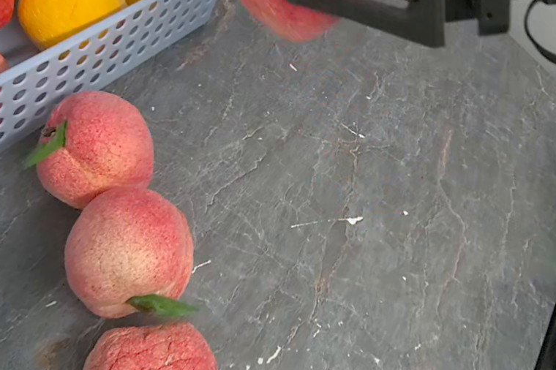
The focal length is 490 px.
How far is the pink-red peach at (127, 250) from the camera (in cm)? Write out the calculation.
Physical size ≈ 5.6 cm
Edge pixels: (107, 191), (142, 295)
Size in pixels = √((142 − 107)² + (295 − 191)²) = 110 px
Depth = focal length × physical size ÷ size in pixels = 490 × 5.6 ÷ 110 = 24.9 cm
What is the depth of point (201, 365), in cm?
26.4
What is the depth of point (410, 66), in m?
0.55
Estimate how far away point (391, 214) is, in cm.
42.9
